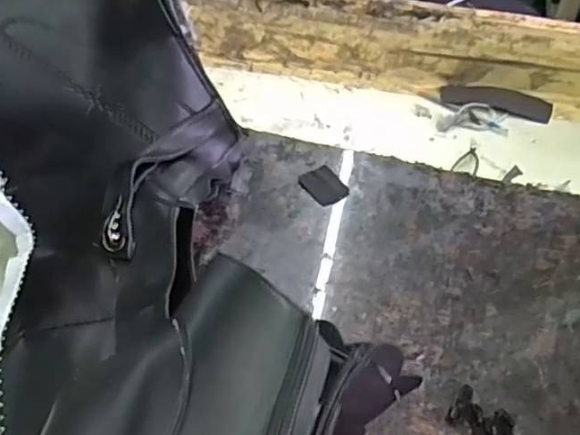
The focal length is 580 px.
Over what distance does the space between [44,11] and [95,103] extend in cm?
7.6

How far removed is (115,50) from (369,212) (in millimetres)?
229

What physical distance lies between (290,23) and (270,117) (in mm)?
99

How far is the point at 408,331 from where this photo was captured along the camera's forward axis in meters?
0.40

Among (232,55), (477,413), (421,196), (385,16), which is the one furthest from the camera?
(232,55)

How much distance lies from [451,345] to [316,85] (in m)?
0.31

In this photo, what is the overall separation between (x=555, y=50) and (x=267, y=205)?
0.999 ft

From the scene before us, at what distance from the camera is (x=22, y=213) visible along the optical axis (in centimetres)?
43.4

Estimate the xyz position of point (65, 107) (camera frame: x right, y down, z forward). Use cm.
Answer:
(-16.7, -8.2, 44.5)

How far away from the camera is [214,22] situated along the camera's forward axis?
604 mm

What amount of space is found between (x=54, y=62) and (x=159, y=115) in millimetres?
87

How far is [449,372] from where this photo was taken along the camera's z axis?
1.254 ft

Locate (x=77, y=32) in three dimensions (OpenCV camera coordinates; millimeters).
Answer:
(-157, -137, 444)

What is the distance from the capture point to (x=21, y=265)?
41.5 centimetres

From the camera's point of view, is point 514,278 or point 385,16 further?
point 385,16

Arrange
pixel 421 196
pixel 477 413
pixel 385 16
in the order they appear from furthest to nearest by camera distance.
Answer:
pixel 385 16
pixel 421 196
pixel 477 413

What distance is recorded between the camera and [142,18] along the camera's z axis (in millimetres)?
451

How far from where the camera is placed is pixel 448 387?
1.230 feet

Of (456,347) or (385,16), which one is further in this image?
(385,16)

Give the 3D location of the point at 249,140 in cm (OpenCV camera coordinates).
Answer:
(-3.5, -6.8, 51.5)

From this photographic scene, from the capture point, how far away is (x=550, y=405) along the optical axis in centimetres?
36.6

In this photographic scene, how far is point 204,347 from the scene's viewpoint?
0.755 feet
